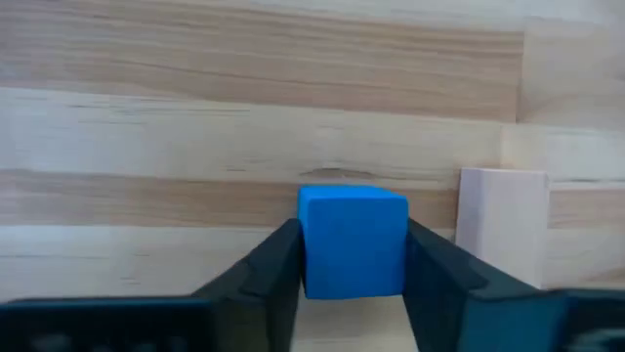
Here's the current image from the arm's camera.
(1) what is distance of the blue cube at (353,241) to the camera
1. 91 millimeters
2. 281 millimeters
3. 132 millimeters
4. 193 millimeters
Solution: 1
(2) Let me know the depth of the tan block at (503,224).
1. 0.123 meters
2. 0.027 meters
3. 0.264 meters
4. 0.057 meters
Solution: 1
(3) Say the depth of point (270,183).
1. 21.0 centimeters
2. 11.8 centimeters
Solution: 2
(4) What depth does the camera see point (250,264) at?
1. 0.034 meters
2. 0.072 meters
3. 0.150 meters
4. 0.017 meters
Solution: 2
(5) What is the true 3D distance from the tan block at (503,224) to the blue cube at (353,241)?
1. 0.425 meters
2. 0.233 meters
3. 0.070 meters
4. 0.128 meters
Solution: 3
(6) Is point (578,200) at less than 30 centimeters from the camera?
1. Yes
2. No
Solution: 1
